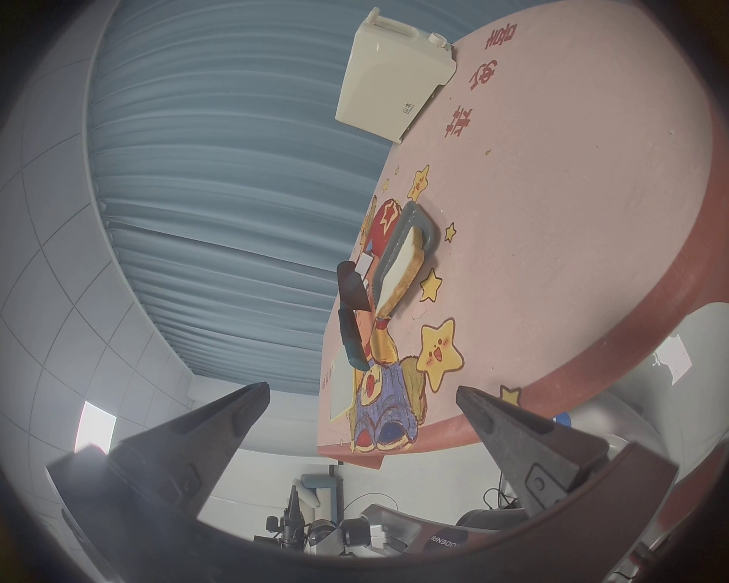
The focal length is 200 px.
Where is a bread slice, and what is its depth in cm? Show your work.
Position in the image: (398, 278)
Opposite edges: (377, 317), (422, 235)
Apparent span = sqrt((422 - 377)^2 + (317 - 235)^2) = 94 px
Physical span: about 10.8 cm
Depth = focal length * physical span / apparent span = 200 * 10.8 / 94 = 23.0 cm
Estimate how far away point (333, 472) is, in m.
2.624
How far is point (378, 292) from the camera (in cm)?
32.2
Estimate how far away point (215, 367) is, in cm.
254.1
